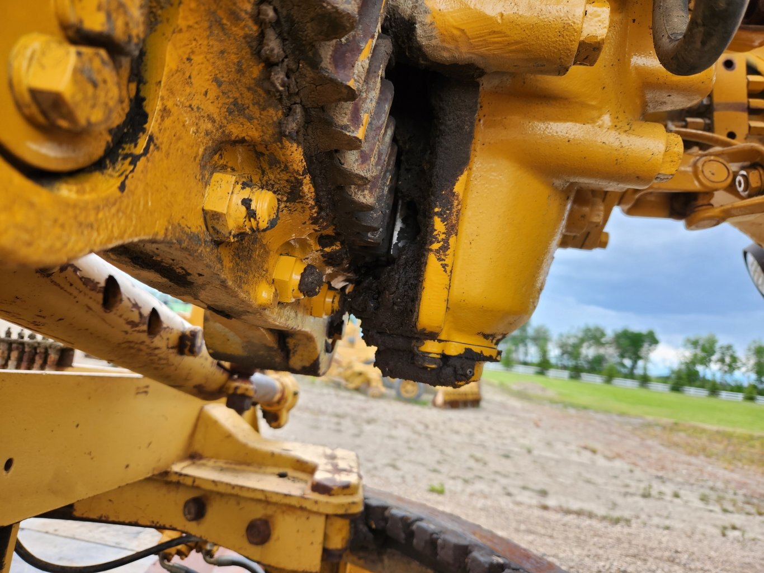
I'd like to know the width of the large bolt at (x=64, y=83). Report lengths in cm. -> 4.8
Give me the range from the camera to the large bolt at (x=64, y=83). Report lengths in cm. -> 27.3
